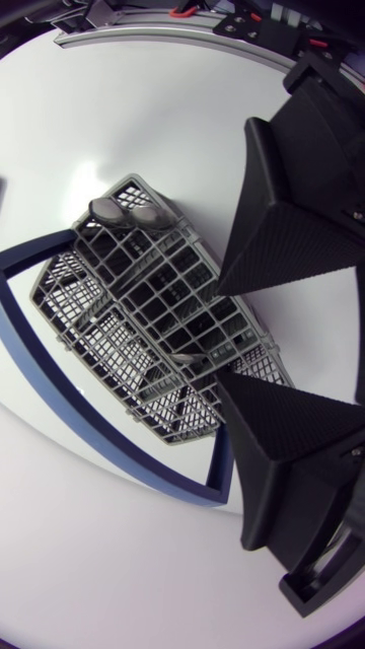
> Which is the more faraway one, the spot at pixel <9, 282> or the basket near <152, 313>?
The spot at pixel <9, 282>
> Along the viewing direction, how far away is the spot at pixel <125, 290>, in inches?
6.6 inches
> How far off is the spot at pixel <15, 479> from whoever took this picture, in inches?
15.7 inches
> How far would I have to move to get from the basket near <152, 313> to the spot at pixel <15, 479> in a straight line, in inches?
22.6 inches
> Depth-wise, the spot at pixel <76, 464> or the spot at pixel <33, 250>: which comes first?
The spot at pixel <33, 250>
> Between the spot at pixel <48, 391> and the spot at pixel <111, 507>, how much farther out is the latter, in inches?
14.5 inches
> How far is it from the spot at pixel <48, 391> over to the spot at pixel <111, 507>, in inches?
22.3 inches
